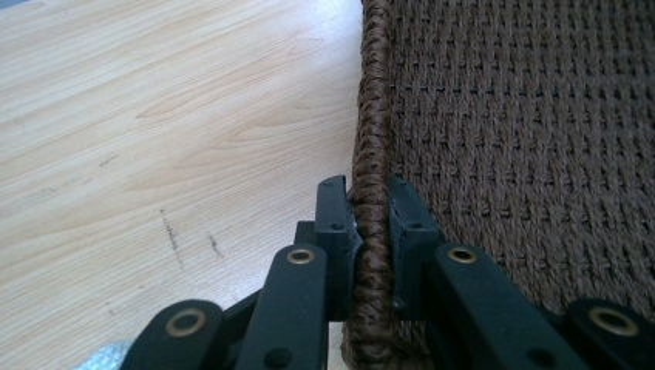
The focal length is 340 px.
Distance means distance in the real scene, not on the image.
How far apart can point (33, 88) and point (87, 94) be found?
0.043 m

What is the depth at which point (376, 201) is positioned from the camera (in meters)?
0.105

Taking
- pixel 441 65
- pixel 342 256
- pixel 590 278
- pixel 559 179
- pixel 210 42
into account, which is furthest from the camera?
pixel 210 42

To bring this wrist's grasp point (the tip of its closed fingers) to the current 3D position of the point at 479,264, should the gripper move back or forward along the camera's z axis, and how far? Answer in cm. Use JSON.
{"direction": "back", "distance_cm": 4.0}

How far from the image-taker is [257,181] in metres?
0.217

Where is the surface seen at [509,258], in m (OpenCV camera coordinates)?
(0.100, 0.041, 0.182)

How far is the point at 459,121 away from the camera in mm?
224

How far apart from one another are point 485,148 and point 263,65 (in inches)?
6.90

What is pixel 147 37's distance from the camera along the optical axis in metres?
0.278

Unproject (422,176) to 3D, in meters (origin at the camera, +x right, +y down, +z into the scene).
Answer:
(0.058, -0.005, 0.203)

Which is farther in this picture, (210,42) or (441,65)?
(210,42)

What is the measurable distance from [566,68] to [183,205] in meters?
0.291

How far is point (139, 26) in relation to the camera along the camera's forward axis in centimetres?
28.4

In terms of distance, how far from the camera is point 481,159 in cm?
21.1

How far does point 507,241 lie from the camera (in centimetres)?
18.6

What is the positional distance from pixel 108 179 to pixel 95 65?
111 millimetres

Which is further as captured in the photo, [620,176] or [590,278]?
[620,176]

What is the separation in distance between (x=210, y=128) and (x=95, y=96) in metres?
0.097

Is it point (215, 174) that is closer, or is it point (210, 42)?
point (215, 174)

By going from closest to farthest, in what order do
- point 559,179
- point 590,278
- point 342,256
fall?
point 342,256, point 590,278, point 559,179

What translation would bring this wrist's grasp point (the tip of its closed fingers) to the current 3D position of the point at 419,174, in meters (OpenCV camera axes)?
(0.046, -0.012, 0.092)

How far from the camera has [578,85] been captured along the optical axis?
241mm

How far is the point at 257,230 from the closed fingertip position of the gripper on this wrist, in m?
0.105

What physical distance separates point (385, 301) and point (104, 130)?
0.238 meters

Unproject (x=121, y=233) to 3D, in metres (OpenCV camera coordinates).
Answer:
(-0.123, 0.030, 0.200)

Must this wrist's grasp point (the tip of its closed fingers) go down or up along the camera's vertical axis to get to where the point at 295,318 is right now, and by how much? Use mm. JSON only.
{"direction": "down", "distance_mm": 17}

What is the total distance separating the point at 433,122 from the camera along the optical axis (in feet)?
0.732
